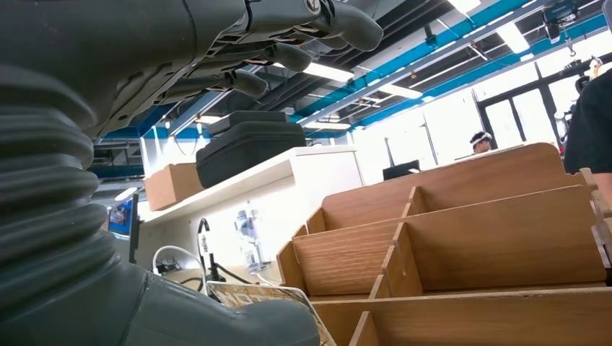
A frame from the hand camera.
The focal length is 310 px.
Point <146, 262> is how far from the camera? Give it in cm.
approx. 135 cm
